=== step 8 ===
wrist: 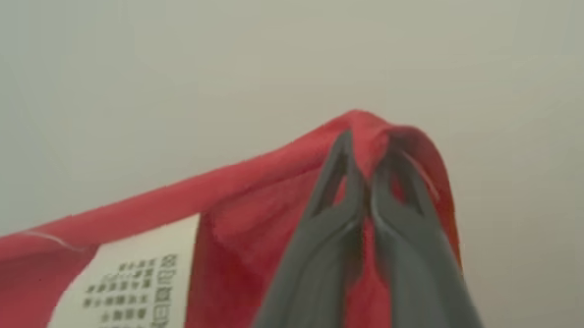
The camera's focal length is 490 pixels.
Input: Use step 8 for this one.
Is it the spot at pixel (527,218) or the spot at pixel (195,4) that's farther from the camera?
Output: Of the spot at pixel (527,218) and the spot at pixel (195,4), the one sitting further away is the spot at pixel (195,4).
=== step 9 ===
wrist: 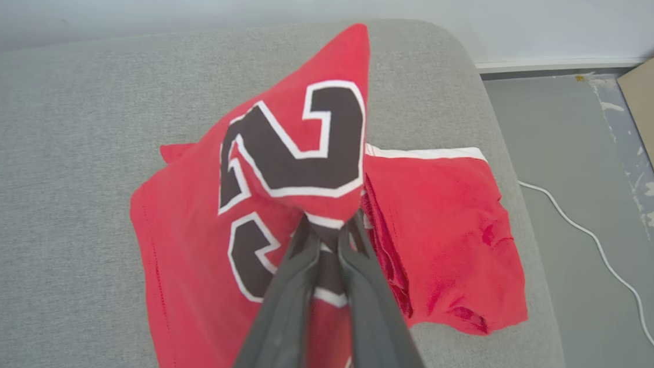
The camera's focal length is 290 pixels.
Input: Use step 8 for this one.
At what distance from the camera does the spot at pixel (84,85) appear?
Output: Relative to the camera, the spot at pixel (84,85) sits at a depth of 355 millimeters.
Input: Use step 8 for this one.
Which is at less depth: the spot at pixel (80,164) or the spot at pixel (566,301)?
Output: Of the two, the spot at pixel (80,164) and the spot at pixel (566,301), the one nearest the camera is the spot at pixel (566,301).
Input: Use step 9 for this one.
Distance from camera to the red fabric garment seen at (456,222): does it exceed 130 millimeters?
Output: Yes.
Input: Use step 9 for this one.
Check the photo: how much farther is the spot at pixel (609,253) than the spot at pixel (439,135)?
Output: The front-to-back separation from the spot at pixel (439,135) back to the spot at pixel (609,253) is 361 millimeters.
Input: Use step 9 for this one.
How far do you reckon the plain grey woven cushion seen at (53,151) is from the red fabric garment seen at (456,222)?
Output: From the plain grey woven cushion seen at (53,151) to the red fabric garment seen at (456,222) it is 354 millimeters.
